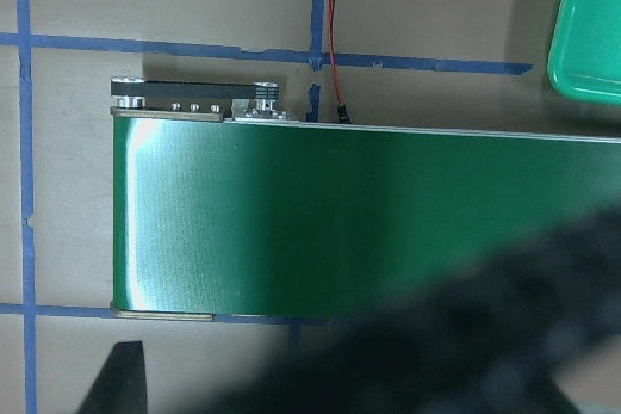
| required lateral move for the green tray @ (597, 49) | right |
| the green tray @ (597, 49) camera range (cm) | 47.0 |
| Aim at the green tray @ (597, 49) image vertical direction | up |
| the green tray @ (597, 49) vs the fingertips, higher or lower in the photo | higher |
